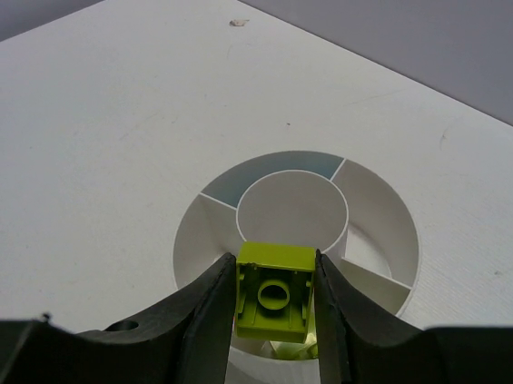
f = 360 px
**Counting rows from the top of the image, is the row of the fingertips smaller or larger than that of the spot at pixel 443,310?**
The row number is smaller for the fingertips.

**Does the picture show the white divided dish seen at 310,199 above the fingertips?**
Yes.

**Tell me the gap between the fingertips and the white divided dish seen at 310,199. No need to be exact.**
About 0.08 metres from the white divided dish seen at 310,199.

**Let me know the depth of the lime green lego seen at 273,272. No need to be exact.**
About 0.14 metres from the camera.

